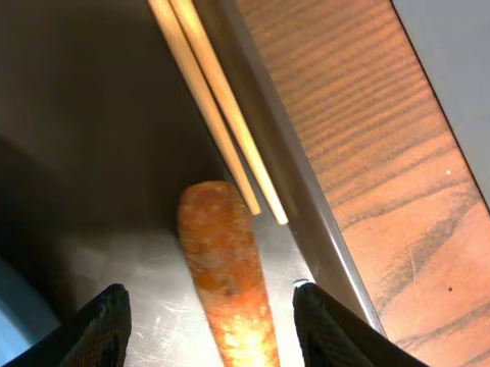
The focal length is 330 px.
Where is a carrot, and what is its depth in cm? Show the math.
Pixel: (214, 220)
Endpoints: (194, 283), (260, 270)
Size in the image = sqrt((260 - 194)^2 + (283 - 270)^2) = 67 px
Physical size: about 2.4 cm
Distance = focal length * physical size / size in the image = 330 * 2.4 / 67 = 11.8 cm
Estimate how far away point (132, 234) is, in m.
0.137
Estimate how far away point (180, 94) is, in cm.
13.4
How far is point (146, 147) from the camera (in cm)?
13.5
